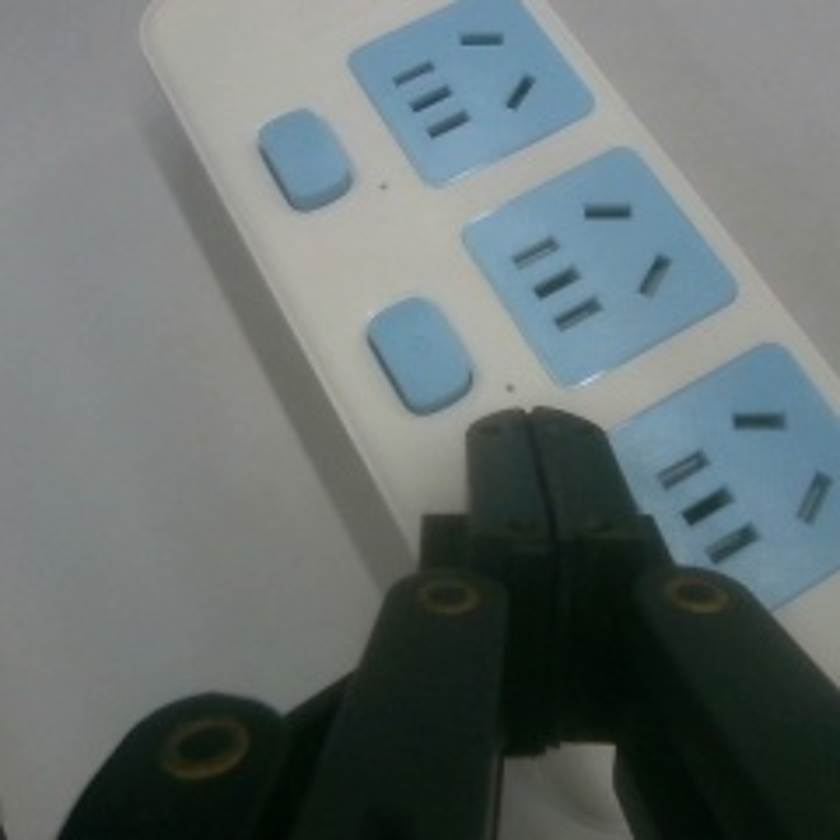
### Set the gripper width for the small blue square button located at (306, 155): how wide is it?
Roughly 1 centimetre

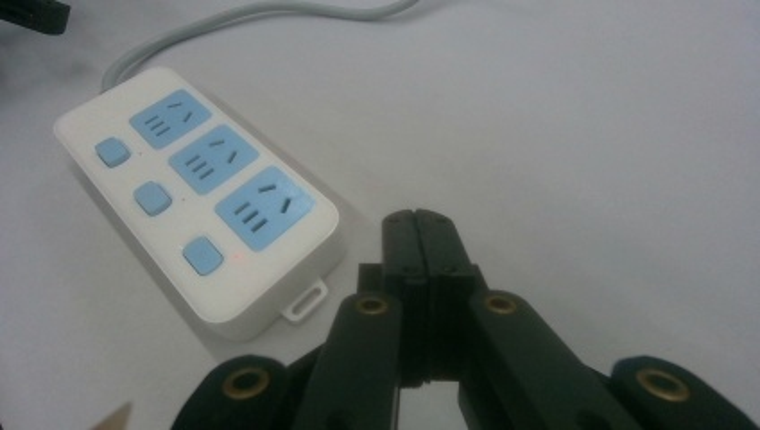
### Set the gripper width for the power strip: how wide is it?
Roughly 7 centimetres

